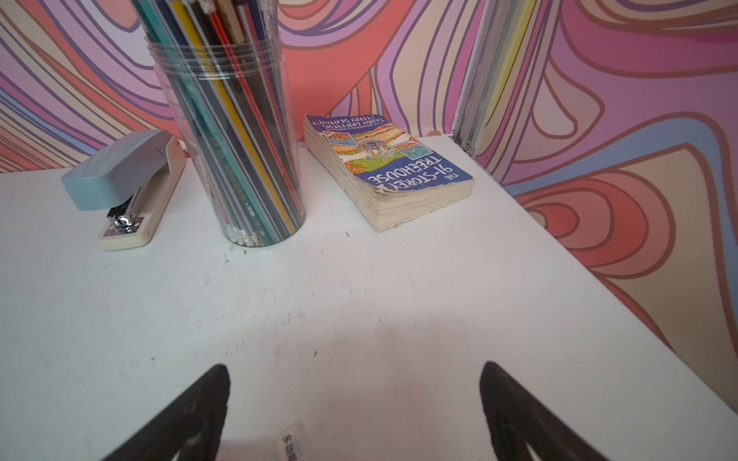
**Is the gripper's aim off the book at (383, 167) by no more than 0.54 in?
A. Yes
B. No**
B.

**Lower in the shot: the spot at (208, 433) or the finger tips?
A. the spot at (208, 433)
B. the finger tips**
A.

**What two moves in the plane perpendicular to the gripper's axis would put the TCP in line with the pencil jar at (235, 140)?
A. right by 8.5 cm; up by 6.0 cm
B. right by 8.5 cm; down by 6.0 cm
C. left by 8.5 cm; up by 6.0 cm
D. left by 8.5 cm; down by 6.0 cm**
C.

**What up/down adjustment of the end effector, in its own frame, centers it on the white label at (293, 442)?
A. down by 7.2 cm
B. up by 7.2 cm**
A.

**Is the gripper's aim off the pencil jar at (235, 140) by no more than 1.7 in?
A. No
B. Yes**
A.

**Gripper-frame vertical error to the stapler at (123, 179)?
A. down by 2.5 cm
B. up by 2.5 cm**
B.

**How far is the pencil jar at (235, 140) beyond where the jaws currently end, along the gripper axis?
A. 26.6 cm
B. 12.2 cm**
B.

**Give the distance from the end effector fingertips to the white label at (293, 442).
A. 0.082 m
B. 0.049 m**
A.

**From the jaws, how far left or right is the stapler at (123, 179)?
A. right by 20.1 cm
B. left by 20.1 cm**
B.

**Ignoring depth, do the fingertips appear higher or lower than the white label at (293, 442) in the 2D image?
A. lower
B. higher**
B.

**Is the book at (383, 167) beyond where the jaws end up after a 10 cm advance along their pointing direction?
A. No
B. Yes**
B.

